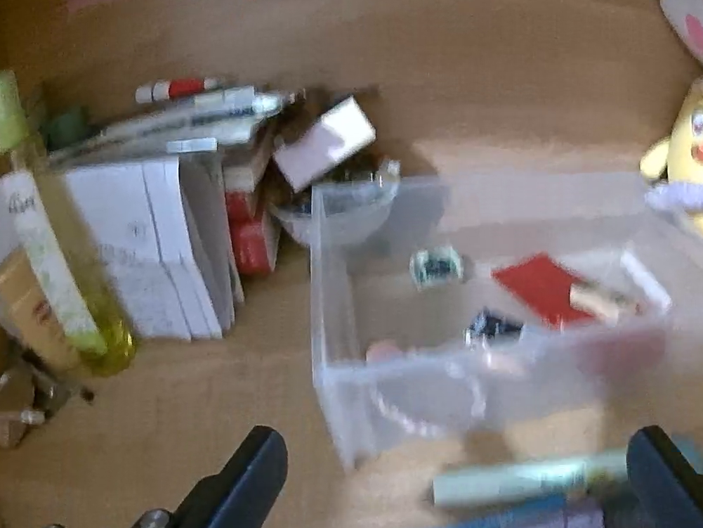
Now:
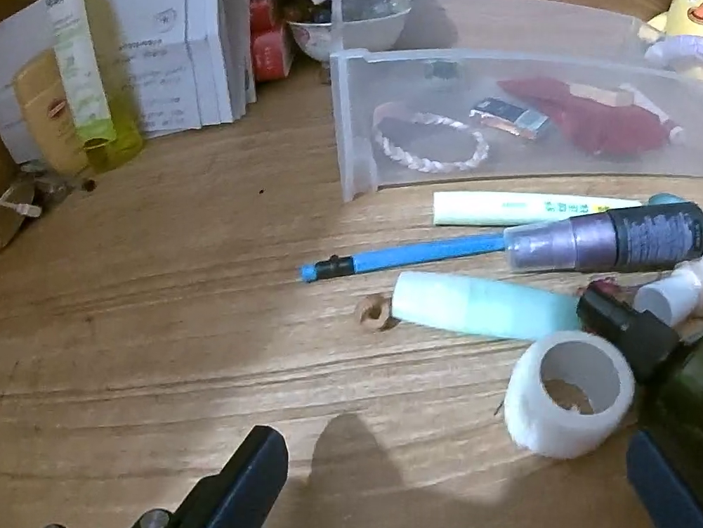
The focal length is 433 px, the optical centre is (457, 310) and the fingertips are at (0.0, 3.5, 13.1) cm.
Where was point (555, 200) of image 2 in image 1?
[553, 471]
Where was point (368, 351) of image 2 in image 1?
out of view
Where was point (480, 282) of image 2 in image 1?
out of view
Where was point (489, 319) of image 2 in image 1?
out of view
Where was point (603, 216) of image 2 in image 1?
[594, 504]
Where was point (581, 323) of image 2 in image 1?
out of view
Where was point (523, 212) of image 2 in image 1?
[521, 489]
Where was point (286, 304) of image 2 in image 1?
out of view
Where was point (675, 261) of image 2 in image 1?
out of view
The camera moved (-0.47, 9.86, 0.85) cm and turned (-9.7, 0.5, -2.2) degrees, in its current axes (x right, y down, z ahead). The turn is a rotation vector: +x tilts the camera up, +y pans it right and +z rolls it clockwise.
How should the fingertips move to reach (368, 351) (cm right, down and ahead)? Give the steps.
Match in image 1: out of view, so can't triangulate
Depth: about 15.6 cm
Right of the camera = (x - centre x) * depth / focal length = (368 - 457) * 15.6 / 433 = -3.2 cm
Down from the camera = (y - centre y) * depth / focal length = (351 - 310) * 15.6 / 433 = 1.5 cm
Offset = (right, down, depth) - fingertips = (-3.2, 1.5, 15.6) - (0.0, 3.5, 13.1) = (-3.2, -2.0, 2.5) cm
If I closed now, would that point be between the fingertips? no
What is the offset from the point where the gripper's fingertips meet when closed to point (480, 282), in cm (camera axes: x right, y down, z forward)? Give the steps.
Match in image 1: out of view, so can't triangulate
Depth: about 16.4 cm
Right of the camera = (x - centre x) * depth / focal length = (480 - 457) * 16.4 / 433 = 0.9 cm
Down from the camera = (y - centre y) * depth / focal length = (282 - 310) * 16.4 / 433 = -1.1 cm
Offset = (right, down, depth) - fingertips = (0.9, -1.1, 16.4) - (0.0, 3.5, 13.1) = (0.9, -4.6, 3.3) cm
If I closed now, would that point be between the fingertips? no
